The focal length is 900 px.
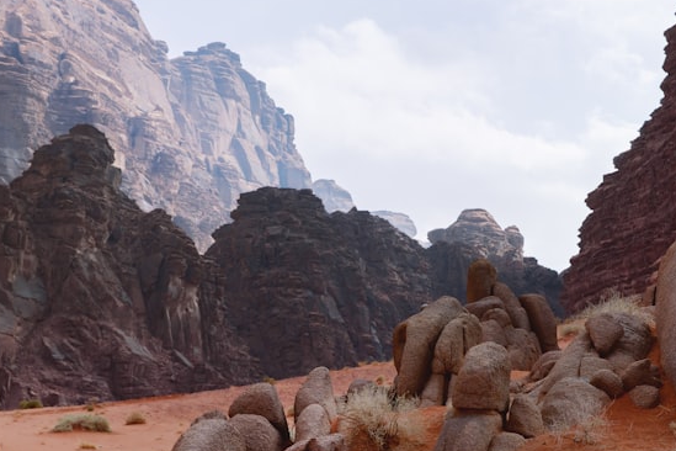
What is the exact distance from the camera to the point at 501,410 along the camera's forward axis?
1238 cm

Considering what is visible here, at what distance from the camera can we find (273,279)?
7971 cm

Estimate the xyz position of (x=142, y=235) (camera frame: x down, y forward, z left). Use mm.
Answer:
(820, 71729, 15036)

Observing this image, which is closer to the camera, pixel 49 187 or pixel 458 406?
pixel 458 406

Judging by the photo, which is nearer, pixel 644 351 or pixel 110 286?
pixel 644 351

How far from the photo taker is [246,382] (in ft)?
213

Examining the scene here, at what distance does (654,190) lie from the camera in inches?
2495

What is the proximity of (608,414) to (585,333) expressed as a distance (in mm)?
2559

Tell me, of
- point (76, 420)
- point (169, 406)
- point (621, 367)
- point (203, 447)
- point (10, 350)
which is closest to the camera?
point (203, 447)

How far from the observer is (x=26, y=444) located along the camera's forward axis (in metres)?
23.2

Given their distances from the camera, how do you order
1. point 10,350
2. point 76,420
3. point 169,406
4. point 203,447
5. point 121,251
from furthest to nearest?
point 121,251 > point 10,350 > point 169,406 > point 76,420 > point 203,447

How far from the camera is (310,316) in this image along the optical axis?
76346mm

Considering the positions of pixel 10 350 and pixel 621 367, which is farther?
pixel 10 350

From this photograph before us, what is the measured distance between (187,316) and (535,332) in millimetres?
52836

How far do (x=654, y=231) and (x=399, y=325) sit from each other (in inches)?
1931

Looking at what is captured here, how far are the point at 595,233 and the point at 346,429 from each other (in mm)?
58609

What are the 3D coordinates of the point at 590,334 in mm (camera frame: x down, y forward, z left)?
(1851, 14892, -4275)

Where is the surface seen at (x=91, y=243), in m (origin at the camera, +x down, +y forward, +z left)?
(1.29, 66.84, 17.54)

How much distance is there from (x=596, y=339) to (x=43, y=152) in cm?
6190

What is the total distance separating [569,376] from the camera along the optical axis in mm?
13898

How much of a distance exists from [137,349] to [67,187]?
12996 mm

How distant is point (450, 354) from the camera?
15352mm

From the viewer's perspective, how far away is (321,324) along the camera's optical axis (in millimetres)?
76122
